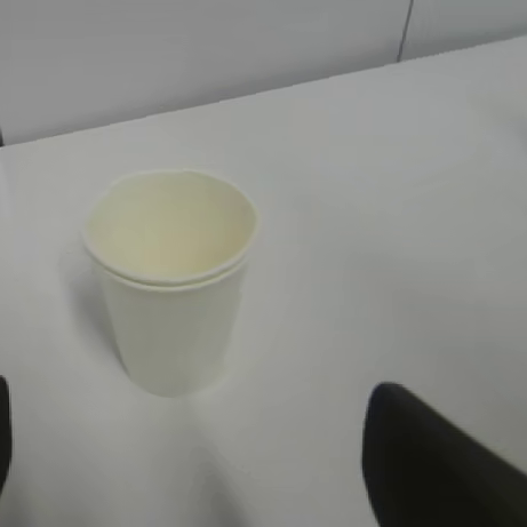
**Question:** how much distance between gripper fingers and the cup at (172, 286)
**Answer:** Approximately 8.8 cm.

